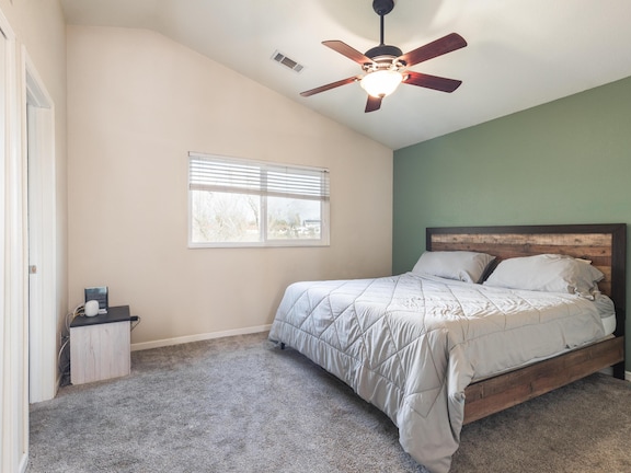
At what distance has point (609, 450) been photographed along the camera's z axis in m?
1.84

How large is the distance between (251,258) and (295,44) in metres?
2.16

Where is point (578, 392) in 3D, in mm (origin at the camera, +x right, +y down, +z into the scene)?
(1874, 1111, 2515)

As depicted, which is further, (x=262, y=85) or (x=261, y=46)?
(x=262, y=85)

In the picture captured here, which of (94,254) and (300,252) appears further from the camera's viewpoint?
(300,252)

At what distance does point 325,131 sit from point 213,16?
1786 millimetres

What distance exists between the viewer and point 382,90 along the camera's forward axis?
7.57ft

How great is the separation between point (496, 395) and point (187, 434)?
67.7 inches

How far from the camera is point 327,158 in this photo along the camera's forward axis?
4357mm

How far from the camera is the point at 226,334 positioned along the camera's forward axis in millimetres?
3729

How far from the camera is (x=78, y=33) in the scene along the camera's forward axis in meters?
3.05

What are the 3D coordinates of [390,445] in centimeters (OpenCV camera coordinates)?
(40, 111, 187)

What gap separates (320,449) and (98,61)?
11.7 ft

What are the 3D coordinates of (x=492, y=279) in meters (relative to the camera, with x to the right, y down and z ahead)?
(1.62, 0.40, 3.23)

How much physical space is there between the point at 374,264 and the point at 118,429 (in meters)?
3.43

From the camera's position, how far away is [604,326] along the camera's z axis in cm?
261

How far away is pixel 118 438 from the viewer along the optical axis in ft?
6.29

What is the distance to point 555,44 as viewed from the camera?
2.50 metres

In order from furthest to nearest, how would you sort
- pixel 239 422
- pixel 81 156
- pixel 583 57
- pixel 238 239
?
pixel 238 239 > pixel 81 156 > pixel 583 57 > pixel 239 422

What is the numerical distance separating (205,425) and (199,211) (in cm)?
217

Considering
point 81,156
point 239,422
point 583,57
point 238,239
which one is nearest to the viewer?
point 239,422

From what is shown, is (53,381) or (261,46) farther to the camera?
(261,46)

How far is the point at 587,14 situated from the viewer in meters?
2.23
